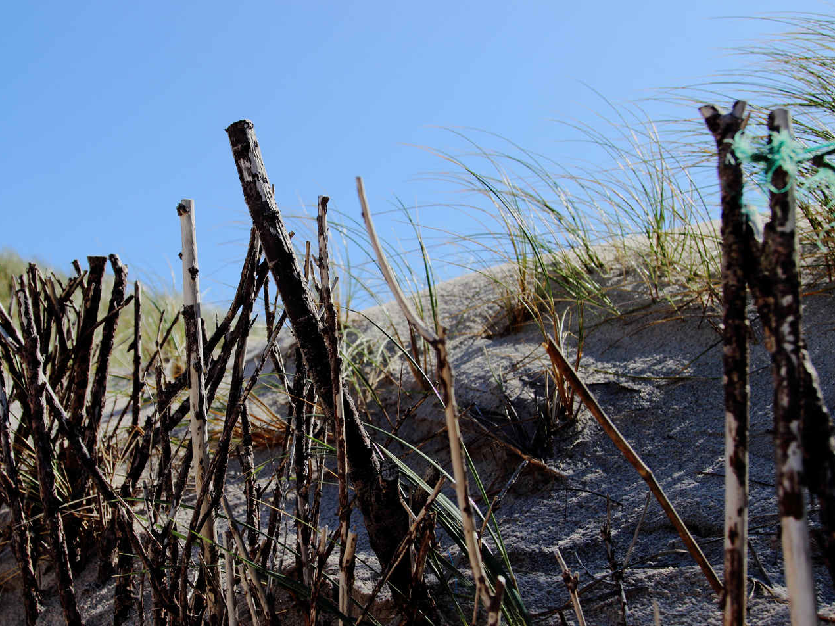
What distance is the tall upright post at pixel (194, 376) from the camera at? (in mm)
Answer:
1219 mm
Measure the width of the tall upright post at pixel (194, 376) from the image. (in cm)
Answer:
2.4 cm
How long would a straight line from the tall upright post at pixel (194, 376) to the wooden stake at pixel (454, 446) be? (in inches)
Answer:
19.7 in
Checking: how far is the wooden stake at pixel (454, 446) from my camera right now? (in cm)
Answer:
83.3 cm
